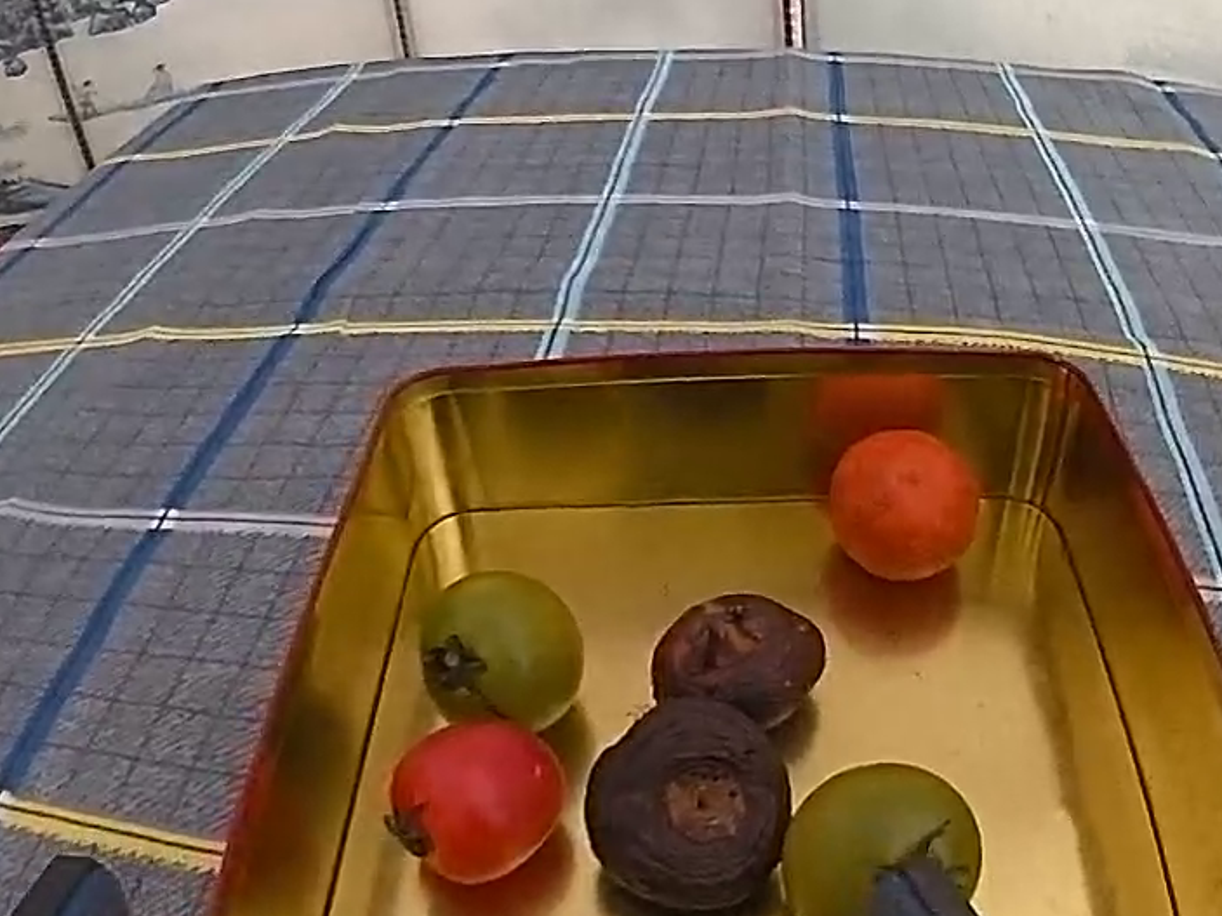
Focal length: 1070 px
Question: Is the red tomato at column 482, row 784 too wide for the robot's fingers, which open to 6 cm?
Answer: No.

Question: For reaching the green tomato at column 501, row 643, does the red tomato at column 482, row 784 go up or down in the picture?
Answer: up

